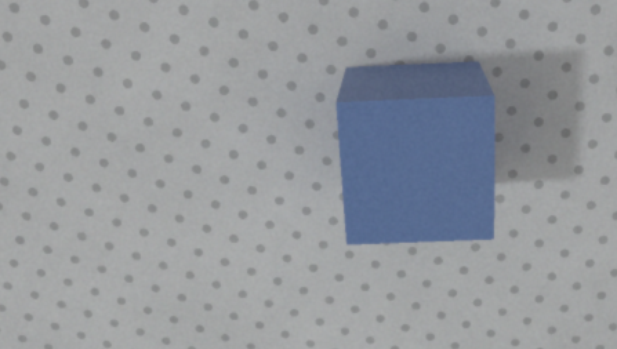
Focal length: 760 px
Prompt: What depth would a depth sensor at the camera report for the block @ (417, 153)? Roughly is fine.
Response: approx. 0.22 m

Prompt: Is point (398, 46) at a shallower depth than point (468, 137)? Answer yes or no.
Response: no

Prompt: Q: distance between the block @ (417, 153) and point (496, 113)? Roughly is fine.
Response: approx. 0.05 m

Prompt: How far away from the viewer does point (457, 288) sit? Roughly is fine.
Response: approx. 0.28 m

Prompt: Point (185, 62) — depth? Roughly is fine.
Response: approx. 0.26 m

Prompt: Please give distance of point (468, 137) from point (398, 46). Roughly is fine.
Response: approx. 0.05 m

Prompt: What's the range from the camera to point (29, 131)? Roughly is fine.
Response: approx. 0.28 m

Prompt: How much is the distance from point (457, 288) to point (366, 280)? Roughly is fine.
Response: approx. 0.03 m

